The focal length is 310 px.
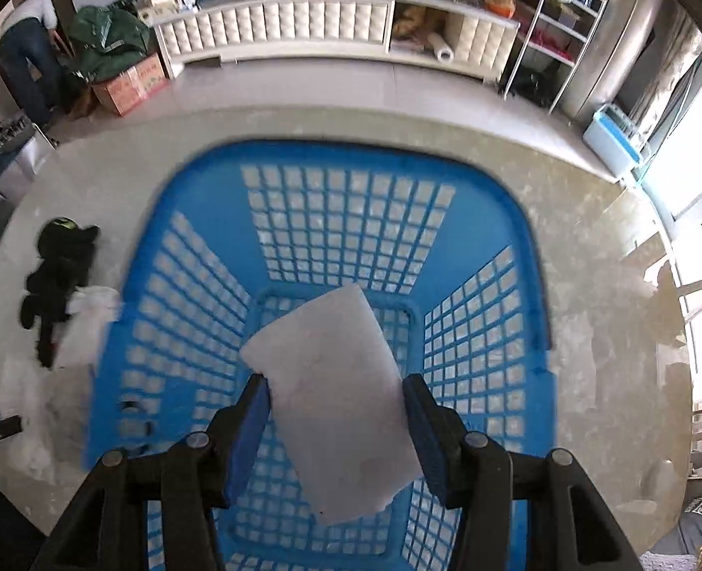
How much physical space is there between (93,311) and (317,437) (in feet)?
0.713

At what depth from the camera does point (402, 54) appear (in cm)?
112.2

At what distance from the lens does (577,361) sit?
0.228 m

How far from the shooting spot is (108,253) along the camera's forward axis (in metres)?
0.236

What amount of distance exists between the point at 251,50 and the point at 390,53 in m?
0.648

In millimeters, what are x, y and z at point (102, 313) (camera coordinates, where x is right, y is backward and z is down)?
(-202, -188, 19)

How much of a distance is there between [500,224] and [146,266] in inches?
5.99

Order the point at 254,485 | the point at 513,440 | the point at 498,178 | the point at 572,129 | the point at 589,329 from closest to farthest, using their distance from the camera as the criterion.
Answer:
the point at 513,440
the point at 254,485
the point at 589,329
the point at 498,178
the point at 572,129

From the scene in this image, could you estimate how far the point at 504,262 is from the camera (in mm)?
128

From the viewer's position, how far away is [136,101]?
3.303ft

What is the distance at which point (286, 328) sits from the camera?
0.375 ft

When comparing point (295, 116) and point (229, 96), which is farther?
point (229, 96)

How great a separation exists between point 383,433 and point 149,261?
4.58 inches

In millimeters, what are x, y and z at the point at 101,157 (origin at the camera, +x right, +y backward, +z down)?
(-349, -296, -190)

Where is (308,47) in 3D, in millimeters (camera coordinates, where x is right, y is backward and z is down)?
(-179, -1097, -1114)

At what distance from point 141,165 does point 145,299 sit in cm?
29.2

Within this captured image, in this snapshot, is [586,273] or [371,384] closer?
[371,384]

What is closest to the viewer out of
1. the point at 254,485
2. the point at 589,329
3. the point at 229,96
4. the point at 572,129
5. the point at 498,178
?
the point at 254,485

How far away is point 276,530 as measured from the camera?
0.505ft

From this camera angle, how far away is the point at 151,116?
972mm

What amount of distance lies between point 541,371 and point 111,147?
51.9cm

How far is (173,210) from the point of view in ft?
0.377

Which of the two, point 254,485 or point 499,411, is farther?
point 254,485
